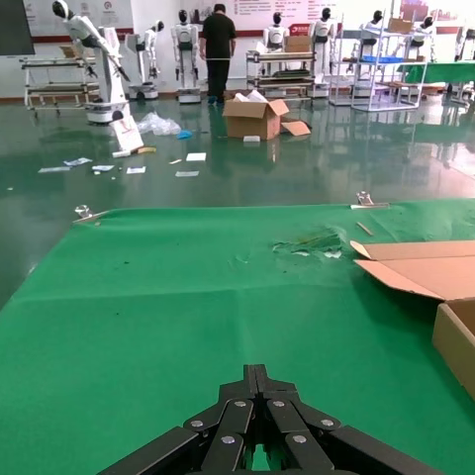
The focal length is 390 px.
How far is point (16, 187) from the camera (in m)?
2.929
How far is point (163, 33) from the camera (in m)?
5.440
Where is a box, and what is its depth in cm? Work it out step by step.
Pixel: (295, 44)
Edges: (286, 44), (311, 44)
Size in the image = 311 - 286 = 25 px
Actual size ≈ 32.6 cm
Distance from the camera = focal length · actual size / size in the image = 390 · 32.6 / 25 = 508.6 cm
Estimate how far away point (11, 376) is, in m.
0.382
